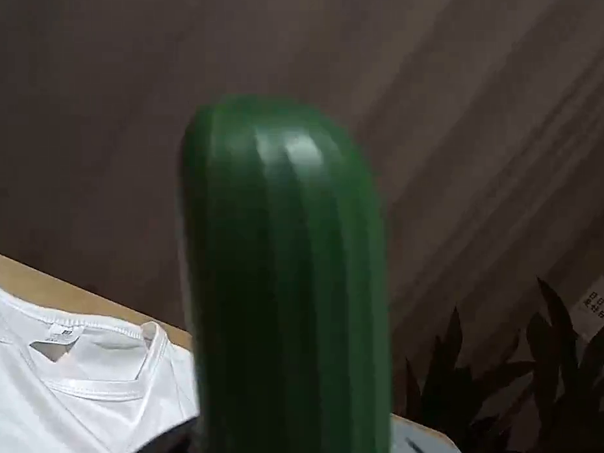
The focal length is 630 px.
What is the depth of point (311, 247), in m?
0.083
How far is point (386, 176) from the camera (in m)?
1.310
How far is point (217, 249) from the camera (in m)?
0.083
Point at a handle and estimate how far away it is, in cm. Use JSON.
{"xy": [289, 315], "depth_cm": 8.4}
